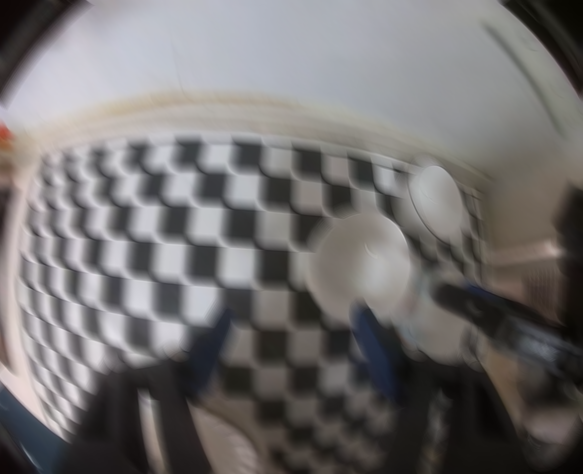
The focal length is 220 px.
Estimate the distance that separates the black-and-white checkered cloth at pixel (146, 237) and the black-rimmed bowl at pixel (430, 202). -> 397 millimetres
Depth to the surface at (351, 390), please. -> 235 millimetres
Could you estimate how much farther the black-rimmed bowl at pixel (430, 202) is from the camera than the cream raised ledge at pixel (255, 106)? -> 60 millimetres
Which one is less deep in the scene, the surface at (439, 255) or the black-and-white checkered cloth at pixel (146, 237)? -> the black-and-white checkered cloth at pixel (146, 237)
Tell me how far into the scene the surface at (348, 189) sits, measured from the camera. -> 283 millimetres
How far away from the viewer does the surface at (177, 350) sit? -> 71 millimetres
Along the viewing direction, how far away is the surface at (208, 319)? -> 220 millimetres
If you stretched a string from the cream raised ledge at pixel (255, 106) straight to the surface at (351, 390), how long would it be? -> 378 millimetres
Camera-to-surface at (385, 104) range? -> 218 millimetres
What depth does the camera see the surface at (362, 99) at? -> 217 millimetres
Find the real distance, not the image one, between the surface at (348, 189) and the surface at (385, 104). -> 125 millimetres
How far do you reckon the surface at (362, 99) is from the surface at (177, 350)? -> 291 millimetres
